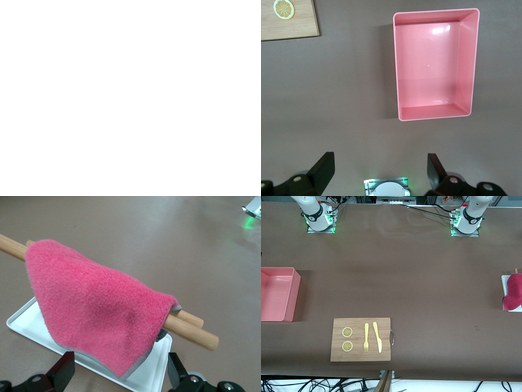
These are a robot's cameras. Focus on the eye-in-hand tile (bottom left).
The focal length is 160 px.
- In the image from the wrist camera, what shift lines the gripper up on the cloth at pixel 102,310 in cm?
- left by 1.6 centimetres, then up by 5.1 centimetres
